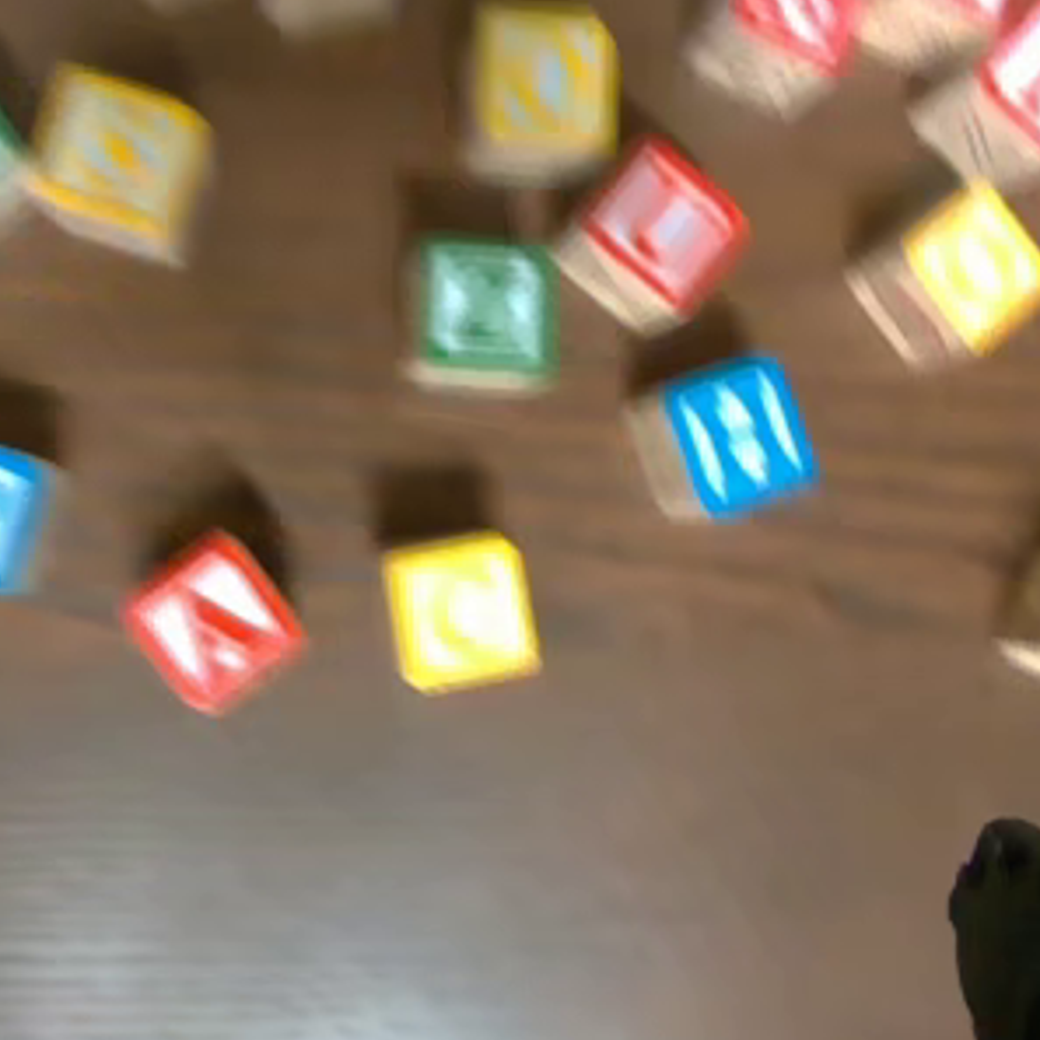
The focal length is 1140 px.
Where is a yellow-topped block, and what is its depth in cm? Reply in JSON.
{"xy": [467, 639], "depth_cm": 26.0}
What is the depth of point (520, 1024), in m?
0.290
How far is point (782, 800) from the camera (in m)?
0.300
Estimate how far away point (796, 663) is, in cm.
30.1
